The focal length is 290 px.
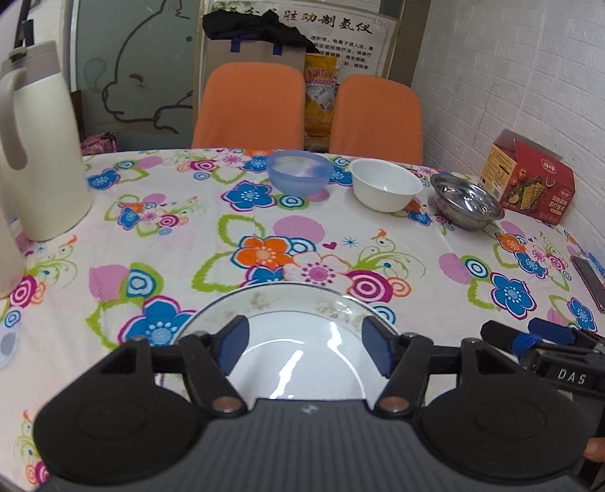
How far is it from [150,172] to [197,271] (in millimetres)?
264

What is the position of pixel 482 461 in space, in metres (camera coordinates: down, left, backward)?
(0.041, -0.034, -0.034)

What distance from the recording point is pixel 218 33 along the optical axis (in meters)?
0.90

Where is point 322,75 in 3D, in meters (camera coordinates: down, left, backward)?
(-0.790, -0.088, -1.152)

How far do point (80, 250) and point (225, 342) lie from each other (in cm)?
29.1

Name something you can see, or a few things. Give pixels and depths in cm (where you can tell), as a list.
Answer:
- red box (531,188): 47.2 cm
- cream jug (37,158)
- blue bowl (296,177)
- plate (287,315)
- steel bowl (466,206)
- white bowl (386,188)

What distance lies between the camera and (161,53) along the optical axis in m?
1.06

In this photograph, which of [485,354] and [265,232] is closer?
[485,354]

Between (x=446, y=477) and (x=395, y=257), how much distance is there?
0.32m

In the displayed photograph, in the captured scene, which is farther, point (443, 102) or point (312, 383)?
point (443, 102)

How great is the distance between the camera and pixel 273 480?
0.122ft

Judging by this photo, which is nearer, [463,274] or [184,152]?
[463,274]

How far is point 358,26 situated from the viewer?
3.475ft

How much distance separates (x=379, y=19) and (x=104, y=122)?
1.56 metres

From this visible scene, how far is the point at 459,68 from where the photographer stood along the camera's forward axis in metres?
0.87

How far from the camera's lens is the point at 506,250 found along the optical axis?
387 millimetres

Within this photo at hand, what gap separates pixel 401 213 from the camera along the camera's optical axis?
0.42 m

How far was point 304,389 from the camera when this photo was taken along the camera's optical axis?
0.18 m
